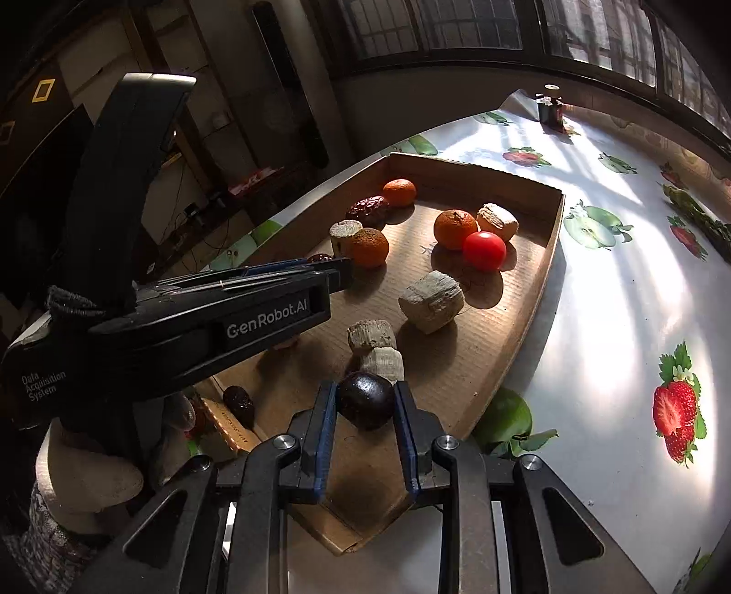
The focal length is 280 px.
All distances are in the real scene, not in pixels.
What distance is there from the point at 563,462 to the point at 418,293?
130 mm

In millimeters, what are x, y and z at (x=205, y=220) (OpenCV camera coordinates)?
(-939, -572, 1440)

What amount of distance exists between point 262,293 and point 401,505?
110mm

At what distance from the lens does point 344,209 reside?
0.276m

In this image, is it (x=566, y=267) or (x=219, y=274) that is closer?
(x=219, y=274)

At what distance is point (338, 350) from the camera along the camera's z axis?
0.184 metres

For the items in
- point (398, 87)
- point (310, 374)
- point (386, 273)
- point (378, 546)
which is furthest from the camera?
point (398, 87)

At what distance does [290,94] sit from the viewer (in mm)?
1303

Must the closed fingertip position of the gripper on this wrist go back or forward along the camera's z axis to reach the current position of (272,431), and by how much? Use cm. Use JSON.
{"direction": "forward", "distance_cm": 3.1}

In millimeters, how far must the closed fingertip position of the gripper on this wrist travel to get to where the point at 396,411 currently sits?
25

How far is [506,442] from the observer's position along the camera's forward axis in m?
0.124

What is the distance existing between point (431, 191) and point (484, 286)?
14.2 centimetres

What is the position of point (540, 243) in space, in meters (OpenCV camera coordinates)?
(0.153, -0.061, 0.199)

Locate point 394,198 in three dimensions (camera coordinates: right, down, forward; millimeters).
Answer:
(32, -115, 258)

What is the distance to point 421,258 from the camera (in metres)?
0.216

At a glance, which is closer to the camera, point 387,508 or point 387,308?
point 387,508

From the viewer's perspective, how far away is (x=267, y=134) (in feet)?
4.891

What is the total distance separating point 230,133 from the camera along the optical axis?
138.8 cm

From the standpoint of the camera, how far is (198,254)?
1.400 metres

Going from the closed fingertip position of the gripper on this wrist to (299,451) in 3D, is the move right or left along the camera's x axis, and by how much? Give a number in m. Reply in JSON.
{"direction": "left", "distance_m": 0.020}

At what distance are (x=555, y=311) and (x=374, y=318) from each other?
0.426ft

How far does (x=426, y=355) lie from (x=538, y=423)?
0.262 ft

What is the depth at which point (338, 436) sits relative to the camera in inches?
5.87

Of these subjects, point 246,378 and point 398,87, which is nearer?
point 246,378

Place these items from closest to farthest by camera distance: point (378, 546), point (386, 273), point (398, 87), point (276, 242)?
point (378, 546), point (386, 273), point (276, 242), point (398, 87)

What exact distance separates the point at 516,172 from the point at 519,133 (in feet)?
0.658

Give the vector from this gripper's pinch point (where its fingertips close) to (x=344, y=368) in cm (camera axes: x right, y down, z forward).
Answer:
(-1.2, -0.3, 4.6)
